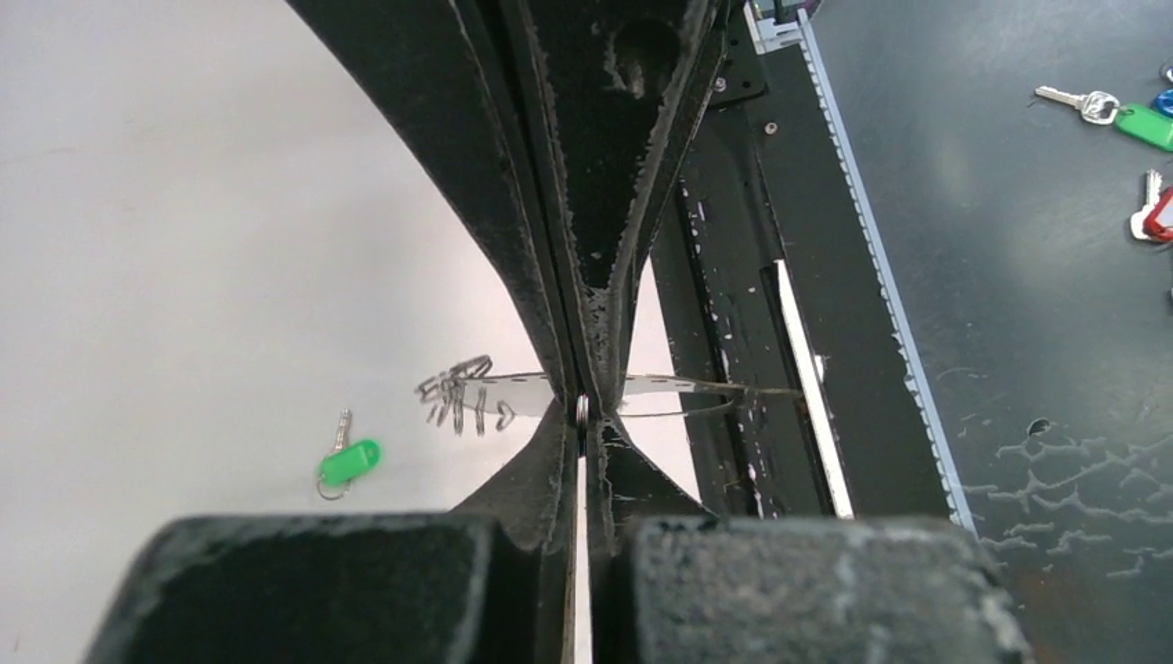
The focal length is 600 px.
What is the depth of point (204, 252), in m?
0.509
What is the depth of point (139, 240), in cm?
52.1
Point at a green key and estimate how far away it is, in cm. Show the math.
Location: (347, 464)
Edges: (320, 477), (378, 448)
Apparent span = √((378 - 320)² + (477 - 448)²) = 65 px
Actual span ≈ 4.8 cm
Distance from the camera = focal length × actual span / apparent span = 600 × 4.8 / 65 = 44.3 cm
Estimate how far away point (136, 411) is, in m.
0.481
